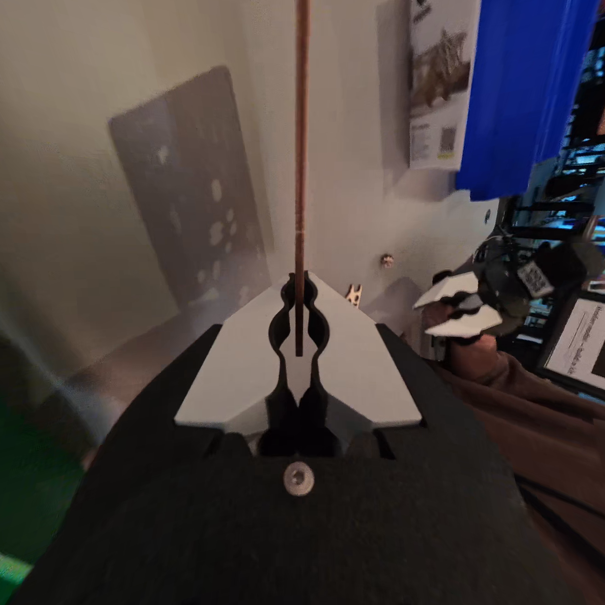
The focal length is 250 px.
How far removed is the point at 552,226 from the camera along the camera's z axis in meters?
3.64

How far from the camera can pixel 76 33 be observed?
116 millimetres

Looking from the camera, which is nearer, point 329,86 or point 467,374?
point 329,86

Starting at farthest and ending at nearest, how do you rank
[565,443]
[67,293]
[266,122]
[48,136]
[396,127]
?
[565,443], [396,127], [266,122], [67,293], [48,136]

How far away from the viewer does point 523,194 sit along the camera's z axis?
10.924ft

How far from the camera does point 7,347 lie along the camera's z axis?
129 mm

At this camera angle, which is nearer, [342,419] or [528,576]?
[528,576]

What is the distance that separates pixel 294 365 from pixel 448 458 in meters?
0.23

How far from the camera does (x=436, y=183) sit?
0.40 meters

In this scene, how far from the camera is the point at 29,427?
0.456 feet

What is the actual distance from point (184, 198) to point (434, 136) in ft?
0.88

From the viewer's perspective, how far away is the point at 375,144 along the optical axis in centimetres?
27.7

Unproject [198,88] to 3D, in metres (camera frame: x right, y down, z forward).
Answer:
(-0.064, -0.131, 0.155)

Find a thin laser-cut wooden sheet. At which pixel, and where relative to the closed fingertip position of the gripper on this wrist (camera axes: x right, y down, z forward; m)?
[302, 131], offset (0.000, -0.054, -0.051)

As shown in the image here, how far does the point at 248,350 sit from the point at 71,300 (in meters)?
0.12

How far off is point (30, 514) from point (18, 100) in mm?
169

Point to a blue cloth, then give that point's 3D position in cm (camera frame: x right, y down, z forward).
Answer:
[517,98], at (28.1, -26.7, 33.2)

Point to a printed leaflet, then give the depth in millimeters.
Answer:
(435, 82), 253 millimeters

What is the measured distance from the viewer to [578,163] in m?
4.77

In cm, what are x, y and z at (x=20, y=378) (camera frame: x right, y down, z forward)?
(-15.0, 4.1, 13.5)
